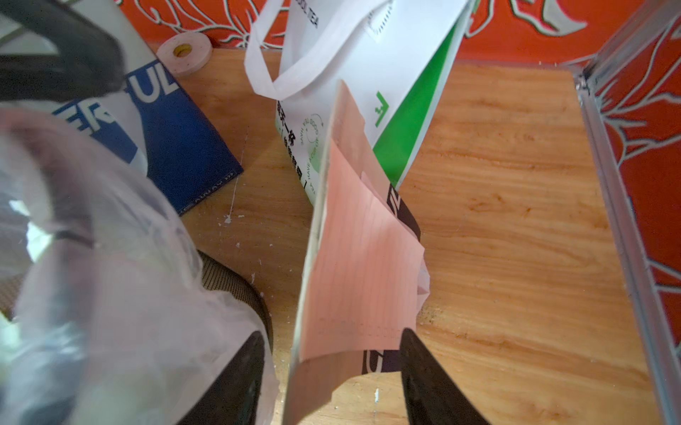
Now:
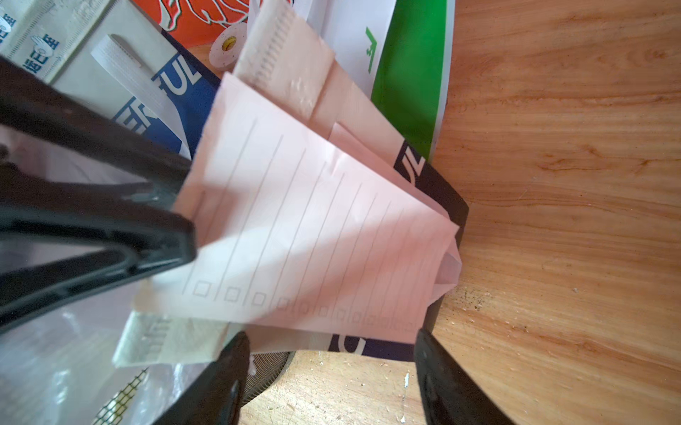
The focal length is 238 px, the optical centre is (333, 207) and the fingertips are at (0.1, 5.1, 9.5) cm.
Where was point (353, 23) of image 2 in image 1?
[364, 85]
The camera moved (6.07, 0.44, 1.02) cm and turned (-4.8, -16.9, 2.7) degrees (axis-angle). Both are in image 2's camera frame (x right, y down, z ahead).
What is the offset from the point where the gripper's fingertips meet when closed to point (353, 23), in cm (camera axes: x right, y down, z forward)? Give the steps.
In image 1: (364, 85)
Lens distortion: small
Without the rotation = (364, 85) rotated by (4.8, 16.9, -2.7) degrees = (437, 43)
Parallax in x = 437 - 353 = 84 px
Pixels from centre = 437 - 333 = 104 px
Depth = (focal length * move right - pixels from centre * move ahead) / parallax = (238 * 6.07 - 104 * 1.02) / 84 = (1444.66 - 106.08) / 84 = 1338.58 / 84 = 15.9 cm
Right of the camera: about 1.4 cm
Down from the camera: about -11.4 cm
From the fingertips = (right, down, depth) - fingertips = (1.4, -11.4, 15.9) - (0.1, 5.1, 9.5) = (1.3, -16.5, 6.4) cm
Between the fingers? no
